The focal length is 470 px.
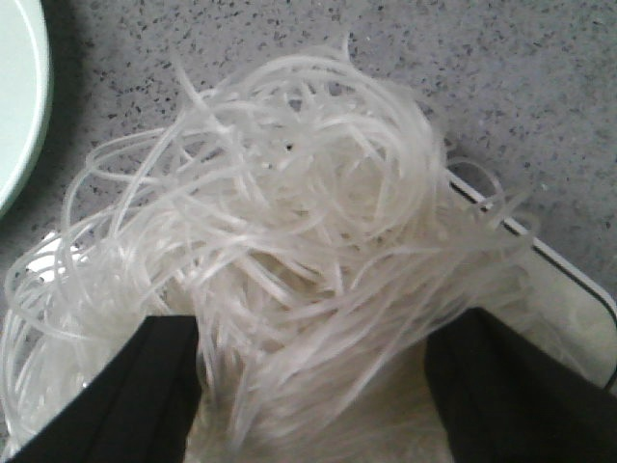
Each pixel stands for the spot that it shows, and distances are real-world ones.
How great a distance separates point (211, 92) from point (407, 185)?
0.336 ft

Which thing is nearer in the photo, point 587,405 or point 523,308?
point 587,405

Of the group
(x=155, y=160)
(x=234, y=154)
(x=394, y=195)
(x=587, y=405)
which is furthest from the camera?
(x=155, y=160)

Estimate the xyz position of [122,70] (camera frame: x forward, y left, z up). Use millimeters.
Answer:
(198, 75, 62)

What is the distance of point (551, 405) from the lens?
7.6 cm

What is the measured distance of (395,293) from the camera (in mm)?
109

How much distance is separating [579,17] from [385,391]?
0.611ft

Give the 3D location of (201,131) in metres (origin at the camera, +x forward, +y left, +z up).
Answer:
(0.187, 0.041, 0.035)

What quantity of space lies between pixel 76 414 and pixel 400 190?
90 mm

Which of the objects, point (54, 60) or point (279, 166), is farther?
point (54, 60)

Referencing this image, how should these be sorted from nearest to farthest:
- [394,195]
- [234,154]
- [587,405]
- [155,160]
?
[587,405] < [394,195] < [234,154] < [155,160]

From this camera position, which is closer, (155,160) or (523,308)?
(523,308)

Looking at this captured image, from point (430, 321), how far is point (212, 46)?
5.84 inches

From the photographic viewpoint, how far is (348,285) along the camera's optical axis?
0.370ft

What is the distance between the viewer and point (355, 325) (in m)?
0.106

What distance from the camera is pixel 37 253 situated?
188 mm

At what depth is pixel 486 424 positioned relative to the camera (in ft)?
0.267

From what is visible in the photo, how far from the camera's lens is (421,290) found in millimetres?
111

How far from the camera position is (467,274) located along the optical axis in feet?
0.387

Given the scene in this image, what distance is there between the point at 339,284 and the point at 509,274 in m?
0.054

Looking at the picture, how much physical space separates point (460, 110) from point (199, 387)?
154 millimetres

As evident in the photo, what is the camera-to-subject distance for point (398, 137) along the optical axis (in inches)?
5.35

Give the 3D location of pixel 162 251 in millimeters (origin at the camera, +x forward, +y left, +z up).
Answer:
(127, 38, -8)
